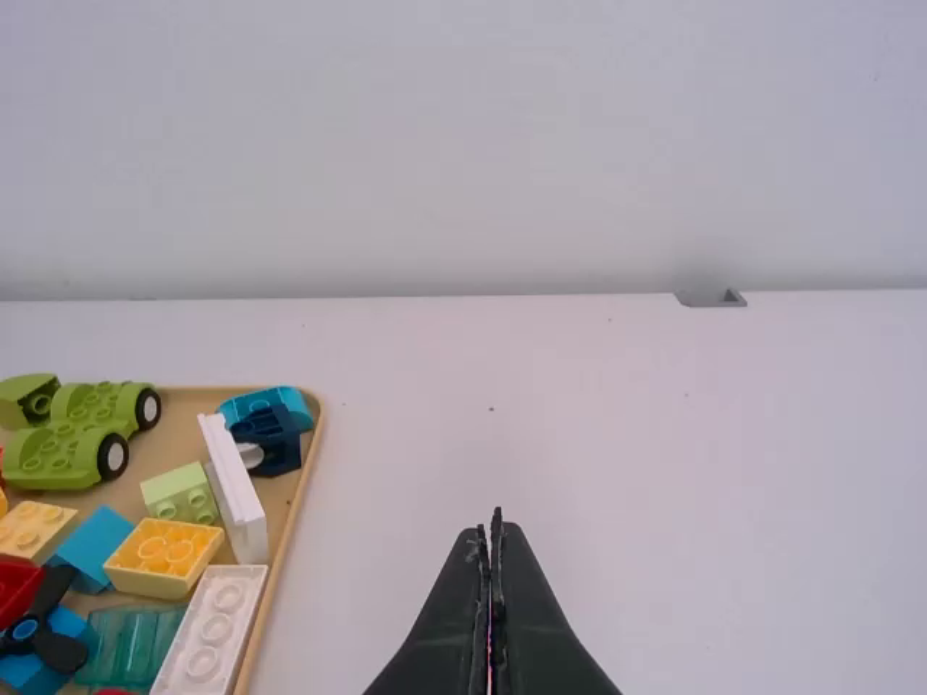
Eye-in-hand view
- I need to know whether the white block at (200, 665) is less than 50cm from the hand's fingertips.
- yes
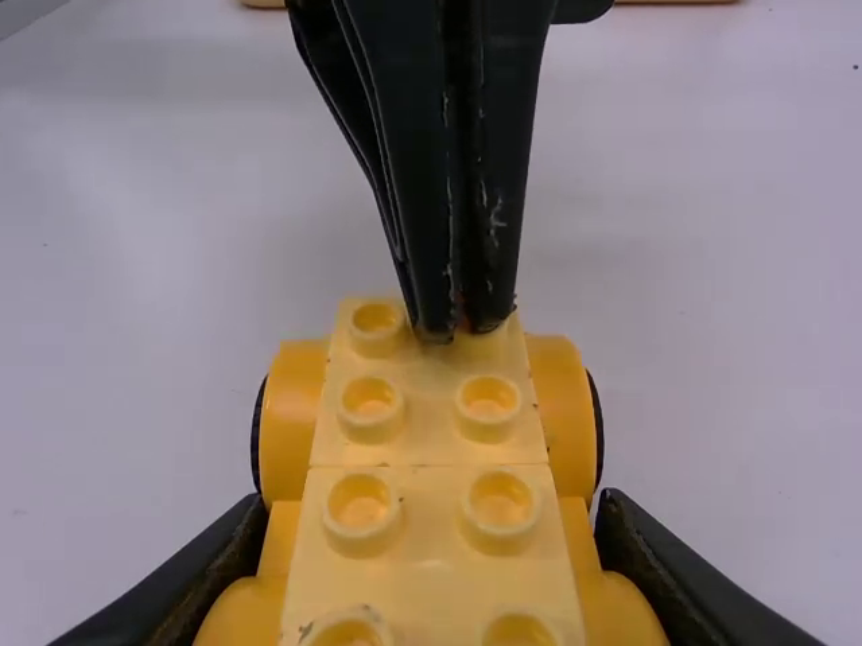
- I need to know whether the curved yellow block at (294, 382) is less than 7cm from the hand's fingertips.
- yes
